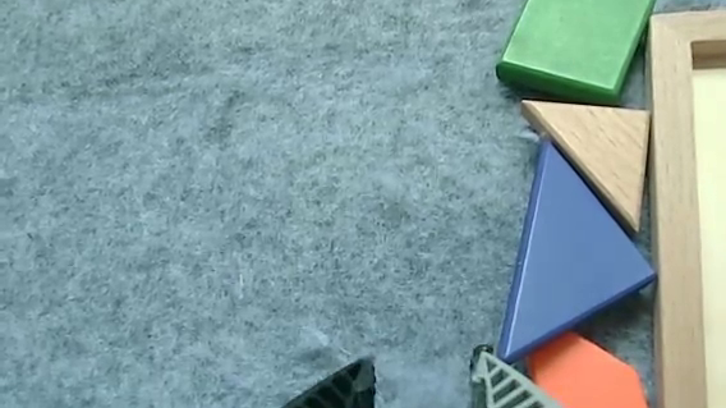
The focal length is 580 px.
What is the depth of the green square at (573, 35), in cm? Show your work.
Physical size ~ 3.4 cm
Endpoints: (519, 17), (633, 56)
Apparent size = sqrt((633 - 519)**2 + (56 - 17)**2) = 120 px
Depth = focal length * physical size / apparent size = 580 * 3.4 / 120 = 16.4 cm
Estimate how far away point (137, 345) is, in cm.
17.5
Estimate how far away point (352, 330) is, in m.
0.16
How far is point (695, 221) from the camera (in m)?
0.14
